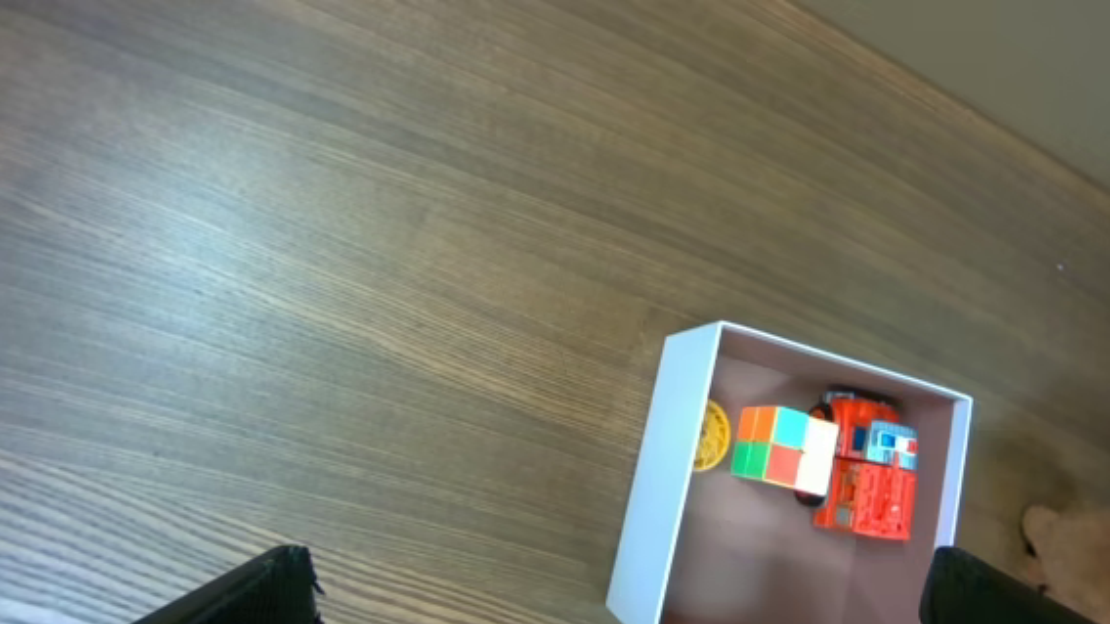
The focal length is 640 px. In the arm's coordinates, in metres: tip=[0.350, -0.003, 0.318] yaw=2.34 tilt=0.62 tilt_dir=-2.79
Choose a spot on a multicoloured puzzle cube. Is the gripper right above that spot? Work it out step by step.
Multicoloured puzzle cube: at (784, 446)
Where the gripper would land: (477, 458)
Error right in the picture ≈ 0.194 m
Error up in the picture ≈ 0.008 m
Picture right, in the arm's axes = (cos(yaw), sin(yaw)) = (cos(2.34), sin(2.34)) = (-0.696, 0.718)
Picture up, in the arm's axes = (-sin(yaw), cos(yaw)) = (-0.718, -0.696)
Move = error right · picture right + error up · picture up = 0.194 · (-0.696, 0.718) + 0.008 · (-0.718, -0.696) = (-0.141, 0.134) m
Target = tip + move = (0.350, -0.003) + (-0.141, 0.134) = (0.209, 0.131) m
Distance to move = √((-0.141)² + 0.134²) = 0.195 m
Lined up (within 0.02 m)? 0.195 ≥ 0.02, so no
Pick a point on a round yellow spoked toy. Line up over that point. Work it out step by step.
Round yellow spoked toy: at (720, 427)
Where the gripper would land: (477, 458)
Error right in the picture ≈ 0.169 m
Error up in the picture ≈ 0.021 m
Picture right, in the arm's axes = (cos(yaw), sin(yaw)) = (cos(2.34), sin(2.34)) = (-0.696, 0.718)
Picture up, in the arm's axes = (-sin(yaw), cos(yaw)) = (-0.718, -0.696)
Move = error right · picture right + error up · picture up = 0.169 · (-0.696, 0.718) + 0.021 · (-0.718, -0.696) = (-0.133, 0.107) m
Target = tip + move = (0.350, -0.003) + (-0.133, 0.107) = (0.217, 0.104) m
Distance to move = √((-0.133)² + 0.107²) = 0.171 m
Lined up before the move (within 0.02 m)? 0.171 ≥ 0.02, so no
